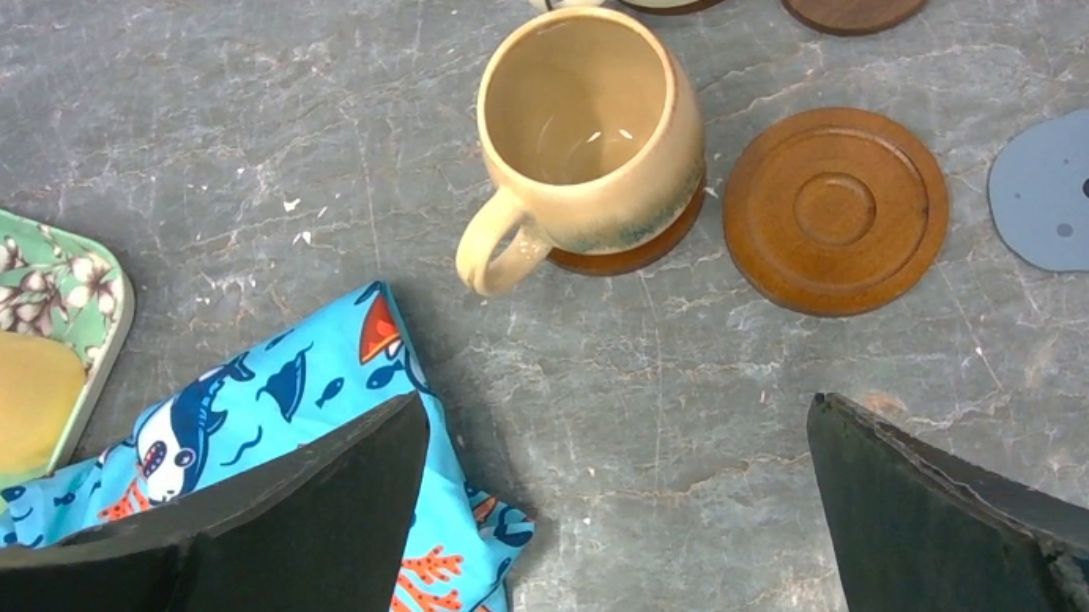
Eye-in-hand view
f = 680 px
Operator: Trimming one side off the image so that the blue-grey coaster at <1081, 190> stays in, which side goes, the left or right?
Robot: Left
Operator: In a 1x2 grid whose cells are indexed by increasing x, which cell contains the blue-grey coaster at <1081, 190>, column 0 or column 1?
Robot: Column 1
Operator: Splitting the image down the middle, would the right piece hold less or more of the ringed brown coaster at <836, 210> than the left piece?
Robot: More
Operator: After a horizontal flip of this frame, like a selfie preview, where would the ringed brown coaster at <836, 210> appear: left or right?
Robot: Left
